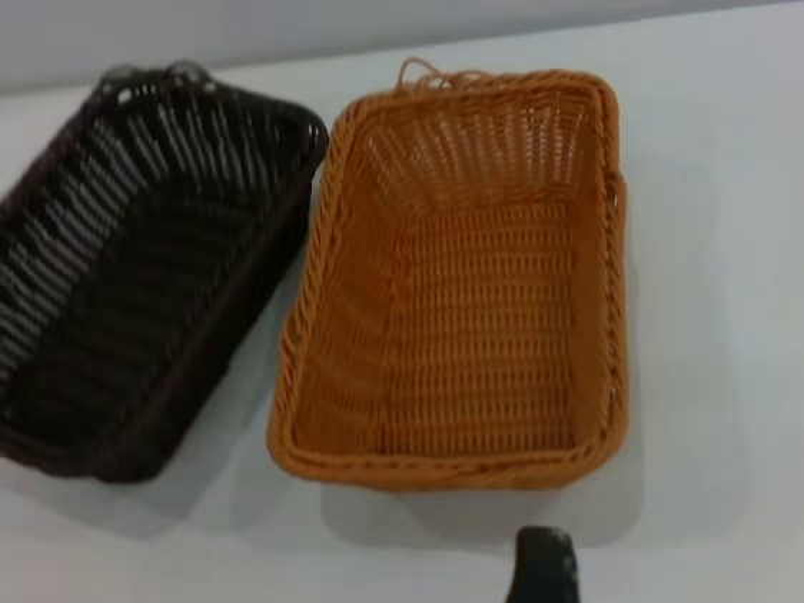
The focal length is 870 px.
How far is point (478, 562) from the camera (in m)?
0.51
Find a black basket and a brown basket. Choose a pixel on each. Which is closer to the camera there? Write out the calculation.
Black basket: at (153, 227), depth ≈ 71.7 cm
Brown basket: at (452, 346), depth ≈ 58.9 cm
Compare the depths: 58.9 < 71.7
Closer: brown basket
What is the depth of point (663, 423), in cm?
53.4
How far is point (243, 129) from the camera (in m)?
0.68
